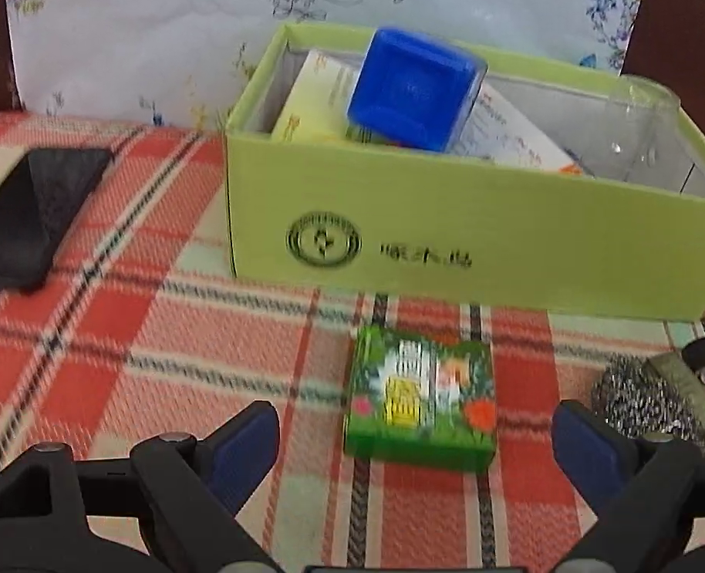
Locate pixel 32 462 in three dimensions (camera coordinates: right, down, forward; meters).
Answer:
(-0.057, 0.031, 0.087)

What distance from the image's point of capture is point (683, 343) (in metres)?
0.296

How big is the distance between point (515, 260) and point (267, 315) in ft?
0.412

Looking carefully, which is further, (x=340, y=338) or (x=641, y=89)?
(x=641, y=89)

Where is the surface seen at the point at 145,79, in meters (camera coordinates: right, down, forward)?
(-0.164, -0.157, 0.405)

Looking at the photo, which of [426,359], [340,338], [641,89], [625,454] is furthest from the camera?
[641,89]

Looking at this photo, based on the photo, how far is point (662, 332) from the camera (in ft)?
0.983

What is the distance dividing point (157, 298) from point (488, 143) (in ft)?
0.650

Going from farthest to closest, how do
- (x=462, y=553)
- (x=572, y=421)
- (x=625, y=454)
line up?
1. (x=462, y=553)
2. (x=572, y=421)
3. (x=625, y=454)

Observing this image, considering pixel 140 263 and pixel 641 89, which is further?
pixel 641 89

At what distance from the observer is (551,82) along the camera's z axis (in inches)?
14.22

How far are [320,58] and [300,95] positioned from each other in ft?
0.144

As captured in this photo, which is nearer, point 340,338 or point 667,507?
point 667,507

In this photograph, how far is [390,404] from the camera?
0.737ft

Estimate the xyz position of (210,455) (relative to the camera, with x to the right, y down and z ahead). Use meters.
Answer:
(-0.028, 0.033, 0.108)

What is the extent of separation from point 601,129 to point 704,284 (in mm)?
153

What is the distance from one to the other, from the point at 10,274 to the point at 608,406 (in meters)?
0.303

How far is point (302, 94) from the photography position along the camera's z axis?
1.012 feet

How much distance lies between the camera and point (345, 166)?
0.244 metres

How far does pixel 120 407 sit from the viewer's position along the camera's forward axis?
23.1cm

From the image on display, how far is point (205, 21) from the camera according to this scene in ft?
1.223

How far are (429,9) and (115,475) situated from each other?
1.157 feet

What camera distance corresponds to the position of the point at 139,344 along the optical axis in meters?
0.257
